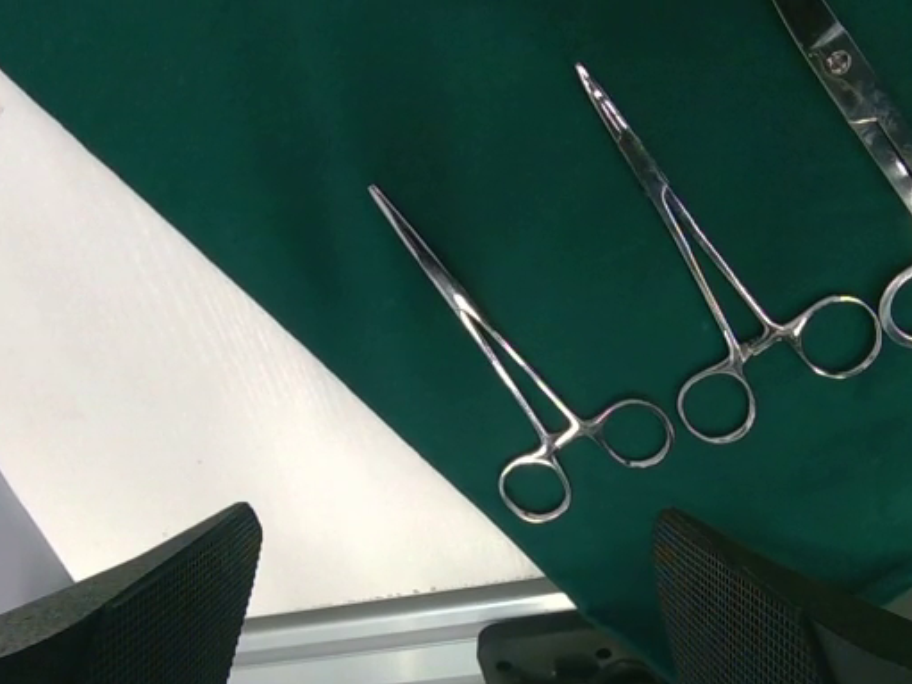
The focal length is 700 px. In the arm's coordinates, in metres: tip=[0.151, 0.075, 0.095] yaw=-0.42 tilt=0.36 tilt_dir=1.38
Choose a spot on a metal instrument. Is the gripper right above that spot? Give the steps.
Metal instrument: pixel (477, 325)
Spot straight below the gripper: (481, 361)
Offset right in the image ≈ -0.001 m
Offset up in the image ≈ 0.013 m
Image right, in the arm's axes = (cos(yaw), sin(yaw)) = (cos(-0.42), sin(-0.42)) = (0.913, -0.408)
Image up, in the arm's axes = (-sin(yaw), cos(yaw)) = (0.408, 0.913)
Move = offset right × image right + offset up × image up = -0.001 × (0.913, -0.408) + 0.013 × (0.408, 0.913) = (0.004, 0.012) m
New position = tip + move = (0.151, 0.075) + (0.004, 0.012) = (0.155, 0.087) m
Length of the move = √(0.004² + 0.012²) = 0.013 m
Lined up (within 0.02 m)? 0.013 < 0.02, so yes
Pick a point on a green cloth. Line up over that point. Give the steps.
Green cloth: pixel (252, 111)
Spot straight below the gripper: (481, 361)
Offset right in the image ≈ -0.064 m
Offset up in the image ≈ 0.074 m
Image right, in the arm's axes = (cos(yaw), sin(yaw)) = (cos(-0.42), sin(-0.42)) = (0.913, -0.408)
Image up, in the arm's axes = (-sin(yaw), cos(yaw)) = (0.408, 0.913)
Move = offset right × image right + offset up × image up = -0.064 × (0.913, -0.408) + 0.074 × (0.408, 0.913) = (-0.028, 0.094) m
New position = tip + move = (0.151, 0.075) + (-0.028, 0.094) = (0.123, 0.169) m
Length of the move = √((-0.028)² + 0.094²) = 0.098 m
Lined up before moving (within 0.02 m)? 0.098 ≥ 0.02, so no
